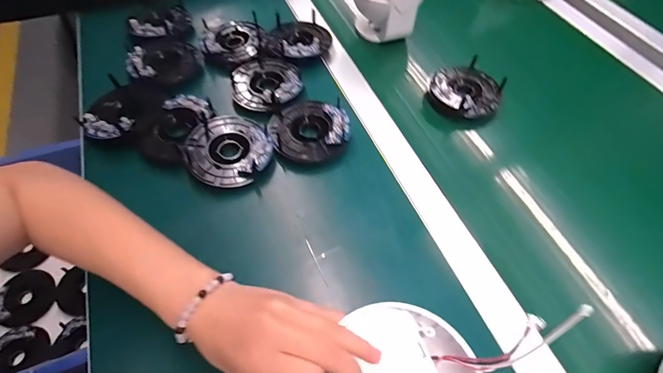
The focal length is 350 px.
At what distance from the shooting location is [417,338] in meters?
0.254

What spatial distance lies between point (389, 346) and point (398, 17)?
0.458 m

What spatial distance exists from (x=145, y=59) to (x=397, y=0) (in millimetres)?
375

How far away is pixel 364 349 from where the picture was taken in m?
0.237

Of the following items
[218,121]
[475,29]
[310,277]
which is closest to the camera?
[310,277]

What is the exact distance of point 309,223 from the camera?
38.1 centimetres

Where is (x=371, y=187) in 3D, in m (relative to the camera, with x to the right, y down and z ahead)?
(0.046, 0.001, 0.397)

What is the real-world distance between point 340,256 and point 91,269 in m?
0.220

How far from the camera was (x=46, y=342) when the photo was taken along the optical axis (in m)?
0.622

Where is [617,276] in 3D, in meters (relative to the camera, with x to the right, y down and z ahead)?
(0.545, 0.172, 0.661)

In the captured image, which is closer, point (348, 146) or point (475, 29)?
point (348, 146)

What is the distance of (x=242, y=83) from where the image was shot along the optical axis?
49.2 cm

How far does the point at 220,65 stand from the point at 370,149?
275 mm

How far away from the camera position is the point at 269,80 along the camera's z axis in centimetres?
49.5

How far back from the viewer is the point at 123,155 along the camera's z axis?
1.480 ft

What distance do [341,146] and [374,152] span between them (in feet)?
0.131

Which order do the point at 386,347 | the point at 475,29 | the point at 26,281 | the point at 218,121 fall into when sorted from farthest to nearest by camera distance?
the point at 475,29 > the point at 26,281 > the point at 218,121 > the point at 386,347

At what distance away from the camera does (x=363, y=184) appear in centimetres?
39.9

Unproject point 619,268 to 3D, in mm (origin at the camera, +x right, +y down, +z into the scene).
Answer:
(548, 156, 663)

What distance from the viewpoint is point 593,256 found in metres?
0.691

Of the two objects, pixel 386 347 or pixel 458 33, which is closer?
pixel 386 347

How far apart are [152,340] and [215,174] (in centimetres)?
19.2

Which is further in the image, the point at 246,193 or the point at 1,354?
the point at 1,354
